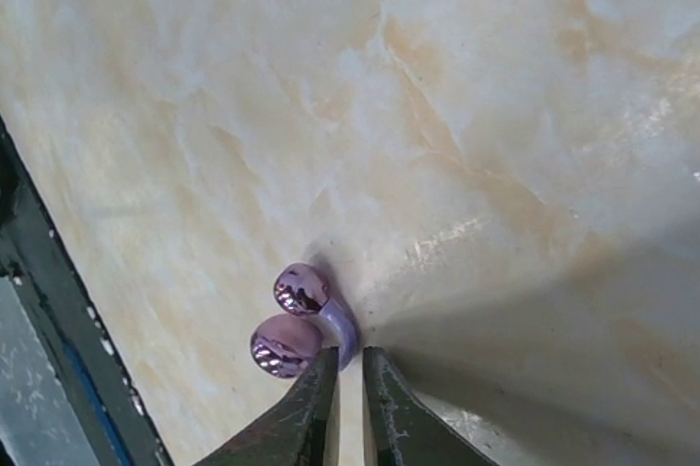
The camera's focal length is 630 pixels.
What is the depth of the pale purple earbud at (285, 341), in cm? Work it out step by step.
Physical size ≈ 1.6 cm
Edges: (266, 370), (302, 319)
Size in pixels = sqrt((302 - 266)^2 + (370 - 319)^2) = 62 px
Depth = focal length * physical size / size in pixels = 630 * 1.6 / 62 = 16.3 cm
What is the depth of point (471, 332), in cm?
12.5
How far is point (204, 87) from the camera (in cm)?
16.5
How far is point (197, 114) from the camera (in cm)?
17.2
